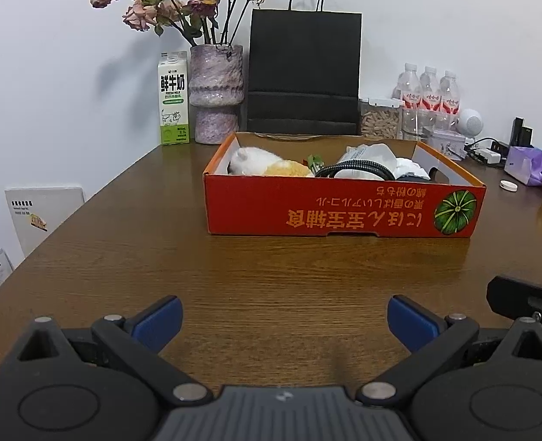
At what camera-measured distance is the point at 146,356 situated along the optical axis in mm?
74

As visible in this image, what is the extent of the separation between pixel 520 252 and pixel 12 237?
161.3cm

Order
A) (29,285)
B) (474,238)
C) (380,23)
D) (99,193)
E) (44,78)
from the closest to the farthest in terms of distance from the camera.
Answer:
(29,285) < (474,238) < (99,193) < (380,23) < (44,78)

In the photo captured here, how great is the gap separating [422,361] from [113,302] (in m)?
0.263

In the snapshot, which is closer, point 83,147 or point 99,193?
point 99,193

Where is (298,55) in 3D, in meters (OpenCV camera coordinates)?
(0.059, -0.373, 0.662)

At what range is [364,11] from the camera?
688mm

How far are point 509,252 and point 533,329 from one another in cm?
33.4

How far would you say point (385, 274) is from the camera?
0.298 m

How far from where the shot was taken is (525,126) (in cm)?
77.2

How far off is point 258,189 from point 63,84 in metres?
0.887

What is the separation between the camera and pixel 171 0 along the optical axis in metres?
0.582

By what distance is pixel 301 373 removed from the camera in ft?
0.657

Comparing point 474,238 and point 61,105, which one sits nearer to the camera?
point 474,238

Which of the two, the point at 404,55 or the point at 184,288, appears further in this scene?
the point at 404,55

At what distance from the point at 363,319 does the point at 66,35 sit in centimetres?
107.7

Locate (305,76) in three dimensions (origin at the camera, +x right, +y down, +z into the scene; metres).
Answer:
(0.076, -0.327, 0.680)

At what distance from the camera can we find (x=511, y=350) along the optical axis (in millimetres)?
64

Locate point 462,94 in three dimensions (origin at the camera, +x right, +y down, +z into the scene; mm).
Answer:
(549, -365, 759)

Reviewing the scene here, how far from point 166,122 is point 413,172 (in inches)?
23.65

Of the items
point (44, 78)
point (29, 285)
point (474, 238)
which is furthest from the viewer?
point (44, 78)

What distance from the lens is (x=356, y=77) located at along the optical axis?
668 mm

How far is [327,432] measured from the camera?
0.048 metres
